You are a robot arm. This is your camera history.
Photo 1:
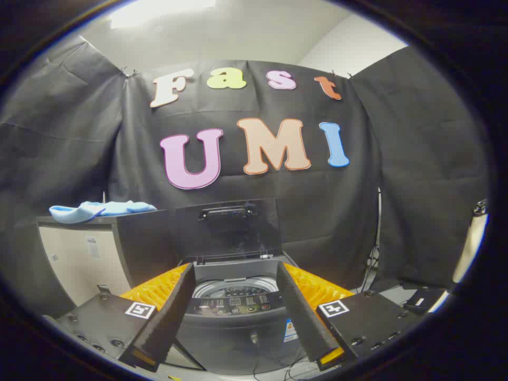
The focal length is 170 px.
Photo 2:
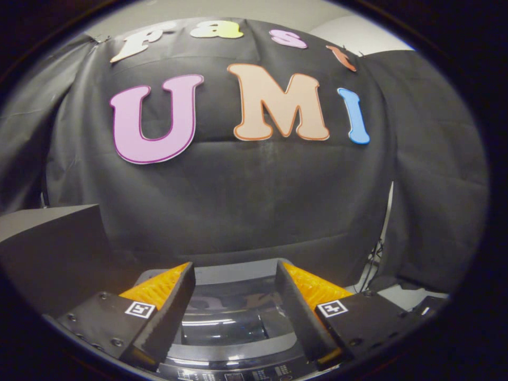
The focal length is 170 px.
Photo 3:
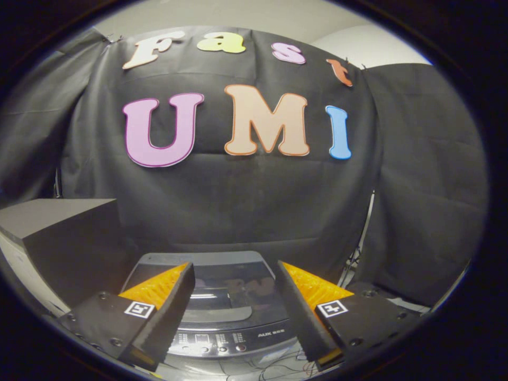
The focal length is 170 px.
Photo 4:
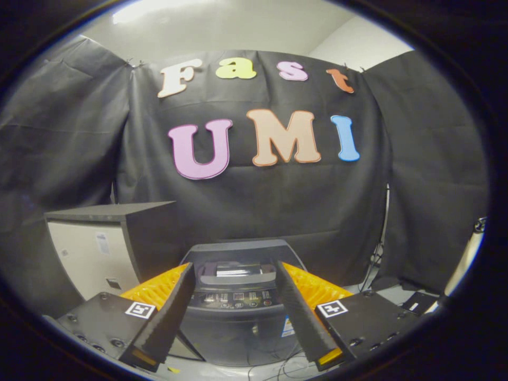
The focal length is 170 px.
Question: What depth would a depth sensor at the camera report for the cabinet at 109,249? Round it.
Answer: about 25 cm

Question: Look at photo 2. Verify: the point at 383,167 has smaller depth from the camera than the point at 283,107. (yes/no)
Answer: no

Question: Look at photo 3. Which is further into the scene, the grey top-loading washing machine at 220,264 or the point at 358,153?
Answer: the point at 358,153

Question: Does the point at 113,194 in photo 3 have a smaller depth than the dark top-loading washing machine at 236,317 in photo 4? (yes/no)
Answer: no

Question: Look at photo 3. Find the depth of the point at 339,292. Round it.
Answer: about 8 cm

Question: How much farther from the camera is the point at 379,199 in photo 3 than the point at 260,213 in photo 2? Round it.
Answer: 34 cm

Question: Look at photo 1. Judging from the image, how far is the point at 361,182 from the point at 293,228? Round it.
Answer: about 52 cm

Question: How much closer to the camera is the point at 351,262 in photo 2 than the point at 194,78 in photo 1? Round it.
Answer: 13 cm

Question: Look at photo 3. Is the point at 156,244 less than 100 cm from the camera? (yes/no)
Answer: yes

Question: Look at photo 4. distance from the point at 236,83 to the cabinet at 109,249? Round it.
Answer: about 96 cm

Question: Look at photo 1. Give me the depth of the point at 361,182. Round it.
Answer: about 88 cm

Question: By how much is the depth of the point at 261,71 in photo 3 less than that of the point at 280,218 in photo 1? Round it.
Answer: 23 cm

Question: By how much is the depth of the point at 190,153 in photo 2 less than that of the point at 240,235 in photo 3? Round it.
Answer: 18 cm

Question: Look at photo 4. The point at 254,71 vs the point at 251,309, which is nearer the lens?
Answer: the point at 251,309

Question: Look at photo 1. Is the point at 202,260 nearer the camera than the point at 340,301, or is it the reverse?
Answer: the point at 340,301

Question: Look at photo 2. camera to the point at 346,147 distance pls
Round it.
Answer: about 57 cm

